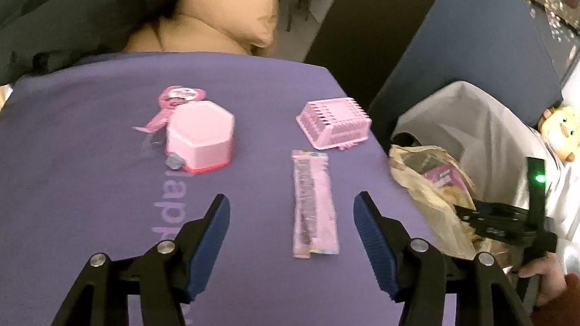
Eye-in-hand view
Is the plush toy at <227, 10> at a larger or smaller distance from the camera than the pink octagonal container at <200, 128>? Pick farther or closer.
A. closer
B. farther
B.
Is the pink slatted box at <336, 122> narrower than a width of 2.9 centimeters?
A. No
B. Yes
A.
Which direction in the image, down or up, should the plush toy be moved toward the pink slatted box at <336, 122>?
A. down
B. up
A.
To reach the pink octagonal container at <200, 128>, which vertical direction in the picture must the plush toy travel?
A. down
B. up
A.
